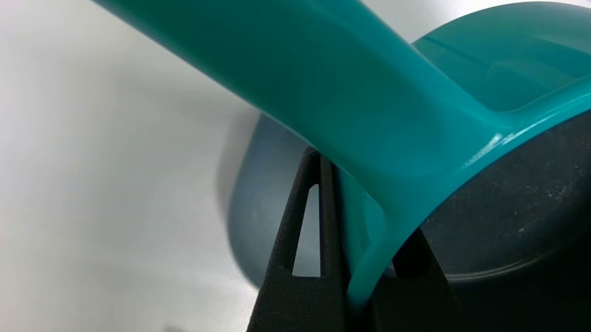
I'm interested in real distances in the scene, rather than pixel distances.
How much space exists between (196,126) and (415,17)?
137 mm

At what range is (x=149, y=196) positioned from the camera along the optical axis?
206 millimetres

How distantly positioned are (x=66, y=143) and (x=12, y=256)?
0.061 meters

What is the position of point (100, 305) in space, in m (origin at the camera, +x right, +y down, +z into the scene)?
(-0.099, 0.071, 0.205)

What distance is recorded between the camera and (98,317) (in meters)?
0.205

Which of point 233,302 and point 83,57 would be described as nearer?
point 83,57

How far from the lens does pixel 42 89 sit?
0.637 ft

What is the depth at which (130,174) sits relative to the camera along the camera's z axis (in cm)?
20.4

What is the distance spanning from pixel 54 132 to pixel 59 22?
5.3 cm

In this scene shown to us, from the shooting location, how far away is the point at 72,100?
19.7 cm

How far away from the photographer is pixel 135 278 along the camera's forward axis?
208 mm

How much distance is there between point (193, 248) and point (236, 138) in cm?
6.2

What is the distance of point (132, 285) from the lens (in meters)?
0.208

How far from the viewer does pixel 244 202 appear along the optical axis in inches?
8.44

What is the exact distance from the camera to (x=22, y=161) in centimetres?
19.4

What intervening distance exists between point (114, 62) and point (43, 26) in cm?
3.5

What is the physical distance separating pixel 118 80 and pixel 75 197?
0.202 feet

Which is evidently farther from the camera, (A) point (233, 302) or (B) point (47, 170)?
(A) point (233, 302)

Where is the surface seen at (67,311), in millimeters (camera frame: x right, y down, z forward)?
(-115, 73, 202)

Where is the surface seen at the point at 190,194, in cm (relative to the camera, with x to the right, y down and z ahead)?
(-5.4, 1.5, 21.0)
